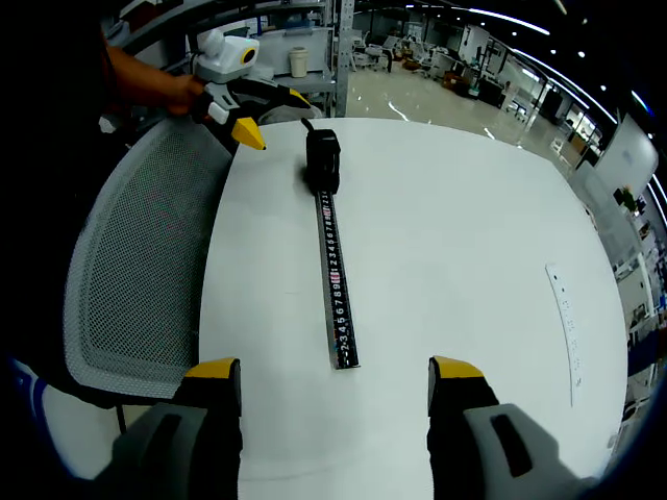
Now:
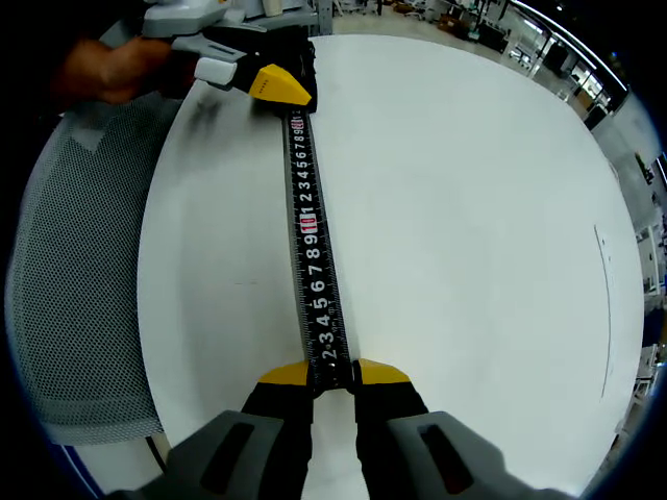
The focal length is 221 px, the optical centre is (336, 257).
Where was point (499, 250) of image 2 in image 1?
[446, 282]
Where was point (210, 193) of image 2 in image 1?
[267, 233]
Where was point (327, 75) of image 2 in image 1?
[345, 158]
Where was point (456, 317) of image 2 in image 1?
[413, 319]
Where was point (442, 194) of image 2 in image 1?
[409, 248]
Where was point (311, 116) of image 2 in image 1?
[333, 196]
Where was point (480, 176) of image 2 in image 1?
[438, 237]
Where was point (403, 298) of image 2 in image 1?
[380, 305]
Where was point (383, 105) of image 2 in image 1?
[379, 187]
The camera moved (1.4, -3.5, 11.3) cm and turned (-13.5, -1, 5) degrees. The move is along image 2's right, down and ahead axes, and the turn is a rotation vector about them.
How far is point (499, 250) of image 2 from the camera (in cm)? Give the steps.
In image 1: (446, 282)
Lens distortion: too large to triangulate
Estimated depth ≈ 14.4 cm
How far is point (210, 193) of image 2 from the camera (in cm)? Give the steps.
In image 1: (267, 233)
Lens distortion: too large to triangulate
Estimated depth ≈ 15.9 cm
